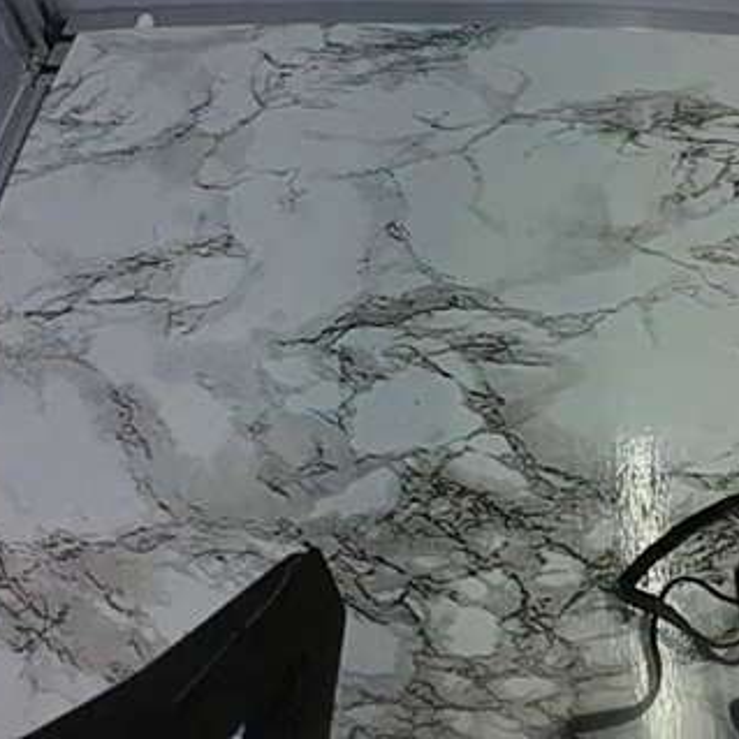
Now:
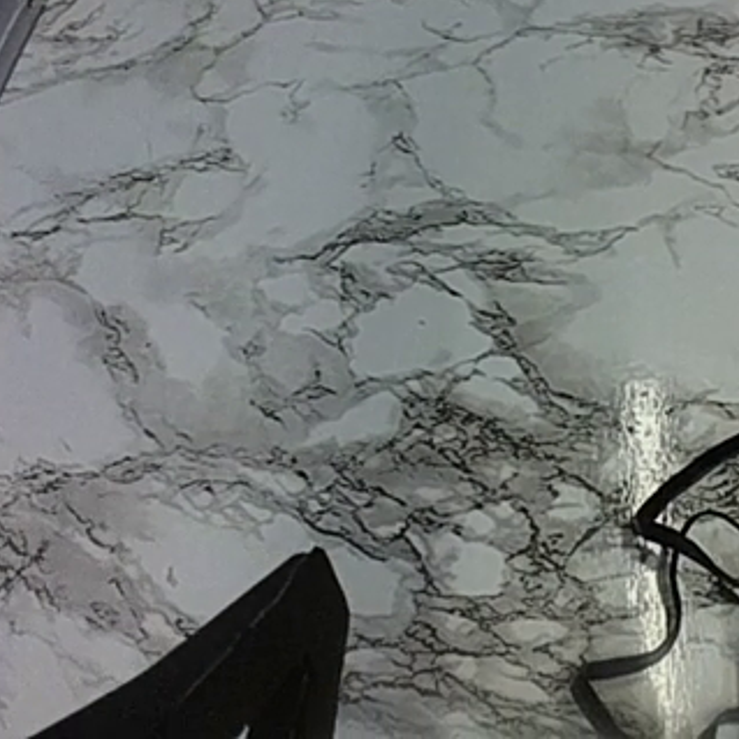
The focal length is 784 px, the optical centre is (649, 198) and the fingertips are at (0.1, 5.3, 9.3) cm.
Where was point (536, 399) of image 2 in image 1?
[524, 474]
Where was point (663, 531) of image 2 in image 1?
[642, 597]
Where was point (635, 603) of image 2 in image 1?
[619, 661]
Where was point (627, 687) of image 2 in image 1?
[613, 737]
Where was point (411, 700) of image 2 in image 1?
out of view
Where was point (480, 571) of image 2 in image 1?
[475, 632]
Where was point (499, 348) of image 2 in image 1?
[489, 426]
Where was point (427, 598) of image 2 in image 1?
[426, 659]
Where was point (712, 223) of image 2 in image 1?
[688, 304]
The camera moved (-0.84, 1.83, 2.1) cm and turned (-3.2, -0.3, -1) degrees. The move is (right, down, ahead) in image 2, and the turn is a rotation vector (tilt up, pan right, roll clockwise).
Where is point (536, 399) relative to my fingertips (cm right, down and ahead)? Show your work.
In image 1: (524, 474)
Lens distortion: too large to triangulate
Depth by eye ≈ 30.0 cm
Right of the camera ≈ -4.4 cm
Down from the camera ≈ 7.9 cm
From the fingertips = (right, down, depth) - fingertips = (-4.4, 7.9, 30.0) - (0.1, 5.3, 9.3) = (-4.5, 2.6, 20.7) cm
If I closed now, would that point be between the fingertips? no
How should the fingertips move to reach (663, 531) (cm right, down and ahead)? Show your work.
In image 1: (642, 597)
Lens distortion: too large to triangulate
Depth by eye ≈ 27.9 cm
Right of the camera ≈ 0.6 cm
Down from the camera ≈ 12.6 cm
From the fingertips = (right, down, depth) - fingertips = (0.6, 12.6, 27.9) - (0.1, 5.3, 9.3) = (0.5, 7.3, 18.6) cm
If I closed now, would that point be between the fingertips? no
